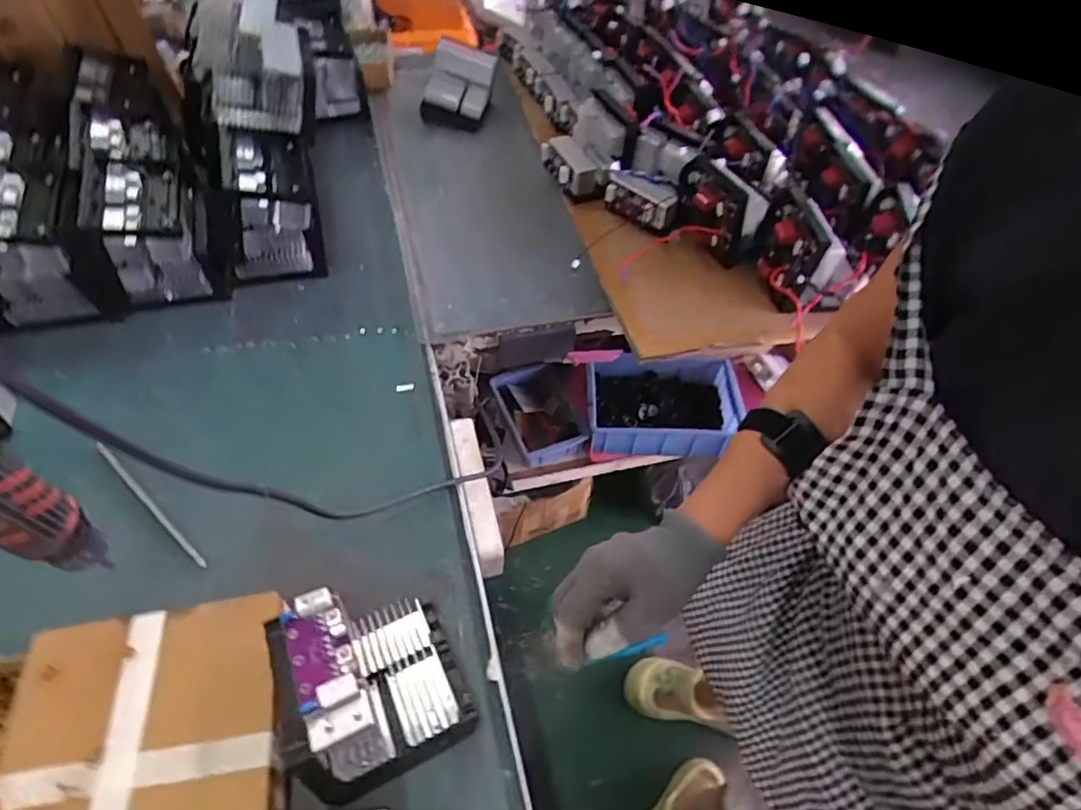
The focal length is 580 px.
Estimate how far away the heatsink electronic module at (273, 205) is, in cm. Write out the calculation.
Endpoints: (262, 132), (282, 279)
True size: about 18.2 cm
Apparent size = sqrt((282 - 262)^2 + (279 - 132)^2) = 148 px
Distance = focal length * true size / apparent size = 580 * 18.2 / 148 = 71.3 cm
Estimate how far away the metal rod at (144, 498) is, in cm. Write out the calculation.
Endpoints: (96, 443), (205, 569)
True size: about 15.8 cm
Apparent size = sqrt((205 - 96)^2 + (569 - 443)^2) = 167 px
Distance = focal length * true size / apparent size = 580 * 15.8 / 167 = 54.9 cm
